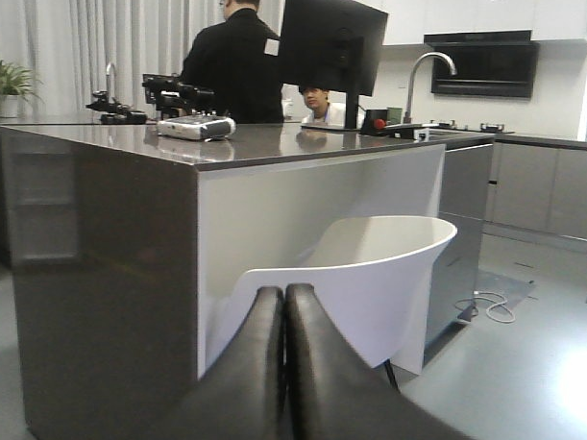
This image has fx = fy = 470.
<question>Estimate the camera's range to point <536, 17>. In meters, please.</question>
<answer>4.12</answer>
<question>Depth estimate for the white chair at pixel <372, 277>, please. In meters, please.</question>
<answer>0.92</answer>
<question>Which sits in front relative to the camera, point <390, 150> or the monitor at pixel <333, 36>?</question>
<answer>point <390, 150></answer>
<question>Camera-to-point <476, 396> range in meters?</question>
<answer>1.85</answer>
